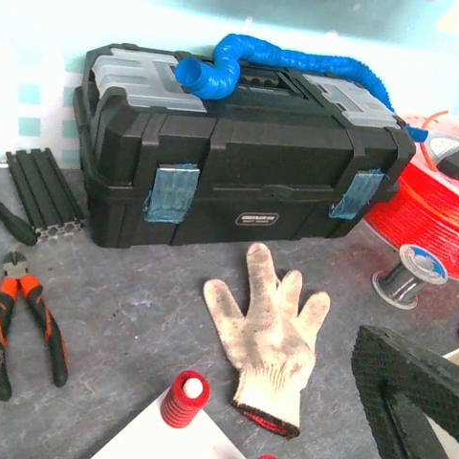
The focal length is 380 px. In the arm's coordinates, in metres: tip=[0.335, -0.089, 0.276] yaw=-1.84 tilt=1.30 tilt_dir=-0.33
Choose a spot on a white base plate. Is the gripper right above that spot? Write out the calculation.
White base plate: pixel (146, 439)
Going straight down, the gripper lands: below the image
Gap right in the image: about 0.012 m
Gap up in the image: about 0.075 m
Image right, in the arm's axes = (cos(yaw), sin(yaw)) = (cos(-1.84), sin(-1.84)) = (-0.266, -0.964)
Image up, in the arm's axes = (-sin(yaw), cos(yaw)) = (0.964, -0.266)
Move = gap right * image right + gap up * image up = 0.012 * (-0.266, -0.964) + 0.075 * (0.964, -0.266) = (0.069, -0.032) m
Target = tip + move = (0.335, -0.089) + (0.069, -0.032) = (0.404, -0.121) m
Length of the move = sqrt(0.069^2 + (-0.032)^2) = 0.076 m
Lined up (within 0.02 m)? 0.076 >= 0.02, so no
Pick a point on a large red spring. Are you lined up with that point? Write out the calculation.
Large red spring: pixel (186, 397)
Going straight down, the gripper lands: below the image
Gap right in the image: about 0.035 m
Gap up in the image: about 0.088 m
Image right, in the arm's axes = (cos(yaw), sin(yaw)) = (cos(-1.84), sin(-1.84)) = (-0.266, -0.964)
Image up, in the arm's axes = (-sin(yaw), cos(yaw)) = (0.964, -0.266)
Move = gap right * image right + gap up * image up = 0.035 * (-0.266, -0.964) + 0.088 * (0.964, -0.266) = (0.076, -0.057) m
Target = tip + move = (0.335, -0.089) + (0.076, -0.057) = (0.411, -0.146) m
Length of the move = sqrt(0.076^2 + (-0.057)^2) = 0.095 m
Lined up (within 0.02 m)? 0.095 >= 0.02, so no
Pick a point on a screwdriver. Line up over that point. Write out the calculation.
Screwdriver: pixel (19, 229)
Going straight down, the gripper lands: below the image
Gap right in the image: about -0.155 m
Gap up in the image: about 0.278 m
Image right, in the arm's axes = (cos(yaw), sin(yaw)) = (cos(-1.84), sin(-1.84)) = (-0.266, -0.964)
Image up, in the arm's axes = (-sin(yaw), cos(yaw)) = (0.964, -0.266)
Move = gap right * image right + gap up * image up = -0.155 * (-0.266, -0.964) + 0.278 * (0.964, -0.266) = (0.309, 0.075) m
Target = tip + move = (0.335, -0.089) + (0.309, 0.075) = (0.644, -0.014) m
Length of the move = sqrt(0.309^2 + 0.075^2) = 0.318 m
Lined up before the move (within 0.02 m)? 0.318 >= 0.02, so no
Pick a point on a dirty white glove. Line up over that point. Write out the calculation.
Dirty white glove: pixel (270, 343)
Going straight down, the gripper lands: below the image
Gap right in the image: about 0.128 m
Gap up in the image: about 0.171 m
Image right, in the arm's axes = (cos(yaw), sin(yaw)) = (cos(-1.84), sin(-1.84)) = (-0.266, -0.964)
Image up, in the arm's axes = (-sin(yaw), cos(yaw)) = (0.964, -0.266)
Move = gap right * image right + gap up * image up = 0.128 * (-0.266, -0.964) + 0.171 * (0.964, -0.266) = (0.131, -0.169) m
Target = tip + move = (0.335, -0.089) + (0.131, -0.169) = (0.466, -0.258) m
Length of the move = sqrt(0.131^2 + (-0.169)^2) = 0.214 m
Lined up before the move (within 0.02 m)? 0.214 >= 0.02, so no
